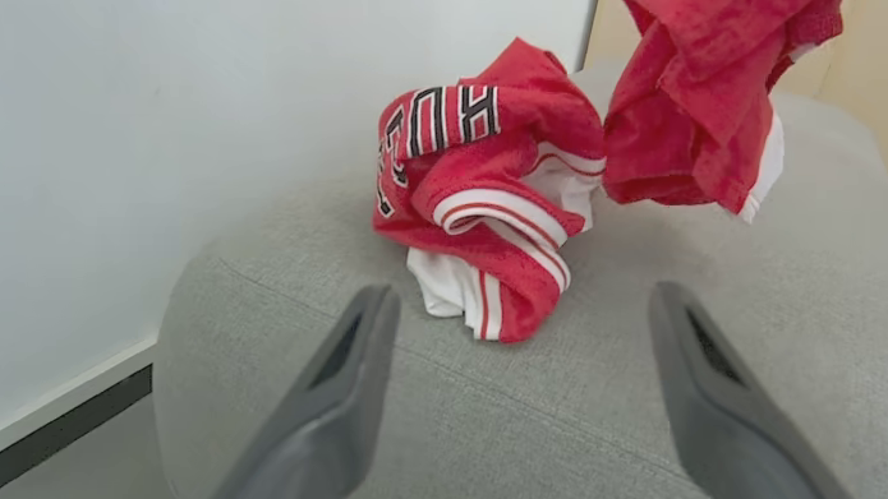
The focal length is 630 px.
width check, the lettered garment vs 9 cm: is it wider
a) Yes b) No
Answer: a
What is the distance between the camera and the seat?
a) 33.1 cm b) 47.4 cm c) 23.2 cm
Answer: a
